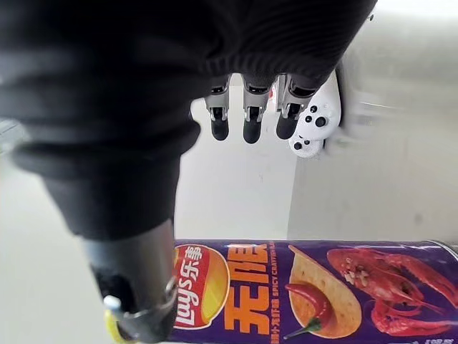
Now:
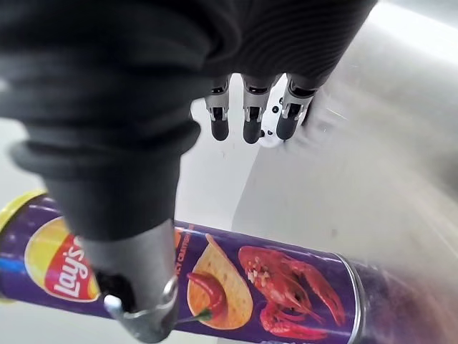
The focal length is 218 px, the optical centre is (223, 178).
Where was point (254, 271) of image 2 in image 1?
[350, 273]
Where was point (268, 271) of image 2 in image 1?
[364, 270]
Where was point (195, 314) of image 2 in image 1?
[304, 326]
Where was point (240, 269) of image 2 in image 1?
[336, 273]
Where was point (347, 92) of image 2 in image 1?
[381, 81]
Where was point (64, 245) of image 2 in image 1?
hidden
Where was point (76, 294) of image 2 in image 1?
[191, 321]
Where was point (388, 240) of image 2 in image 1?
out of view
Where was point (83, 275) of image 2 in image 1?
[194, 301]
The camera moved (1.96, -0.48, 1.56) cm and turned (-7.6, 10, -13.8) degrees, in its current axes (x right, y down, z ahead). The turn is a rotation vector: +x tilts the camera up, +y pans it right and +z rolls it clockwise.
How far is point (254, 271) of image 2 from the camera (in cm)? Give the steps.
Match in image 1: (350, 273)
Lens distortion: small
Without the rotation = (350, 273) rotated by (7.6, -10, 13.8) degrees = (279, 255)
Parallax in x = 279 - 254 = 25 px
Pixels from centre = 279 - 223 = 56 px
Depth = (focal length * move right - pixels from centre * move ahead) / parallax = (218 * 1.96 - 56 * 1.56) / 25 = (427.28 - 87.36) / 25 = 339.92 / 25 = 13.6 cm
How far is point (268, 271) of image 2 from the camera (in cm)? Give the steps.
Match in image 1: (364, 270)
Lens distortion: small
Without the rotation = (364, 270) rotated by (7.6, -10, 13.8) degrees = (291, 254)
Parallax in x = 291 - 268 = 23 px
Pixels from centre = 291 - 223 = 68 px
Depth = (focal length * move right - pixels from centre * move ahead) / parallax = (218 * 1.96 - 68 * 1.56) / 23 = (427.28 - 106.08) / 23 = 321.2 / 23 = 14.0 cm
